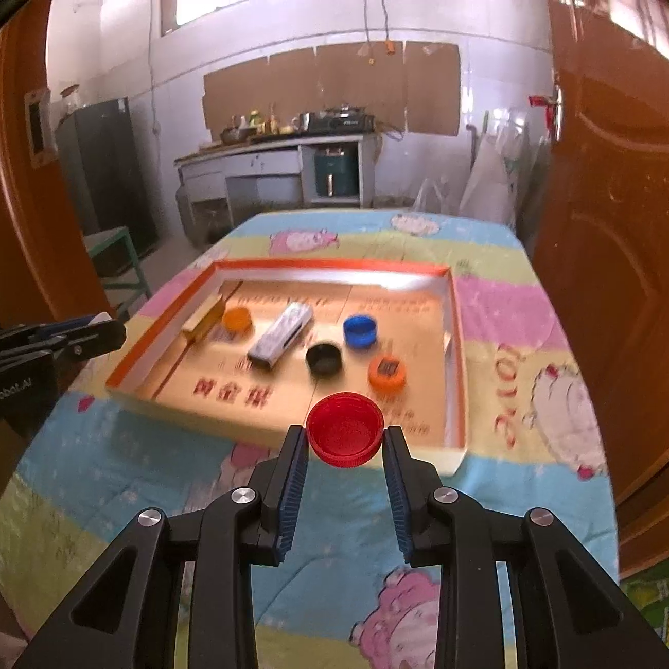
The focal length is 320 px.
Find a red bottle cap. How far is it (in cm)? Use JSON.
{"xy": [345, 428], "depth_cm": 12.6}
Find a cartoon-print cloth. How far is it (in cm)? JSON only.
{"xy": [518, 369], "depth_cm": 25.8}
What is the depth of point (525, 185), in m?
1.19
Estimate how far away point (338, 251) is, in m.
0.45
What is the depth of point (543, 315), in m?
0.32
